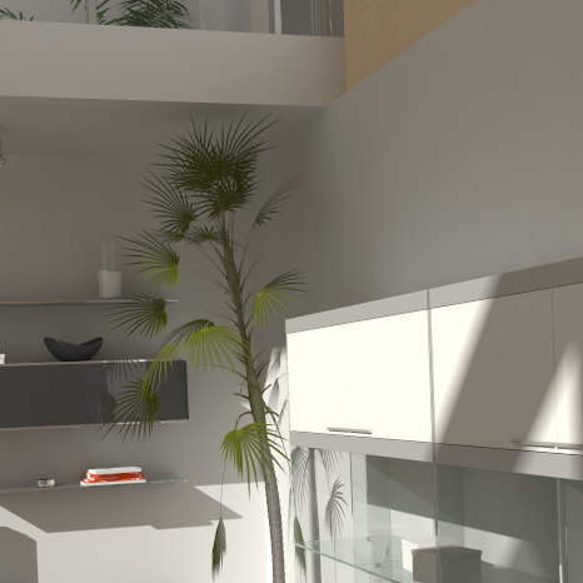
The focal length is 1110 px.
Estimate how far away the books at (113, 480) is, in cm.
551.8
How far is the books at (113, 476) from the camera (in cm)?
552.2
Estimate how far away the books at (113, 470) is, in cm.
550.8
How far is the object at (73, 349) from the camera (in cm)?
543.7
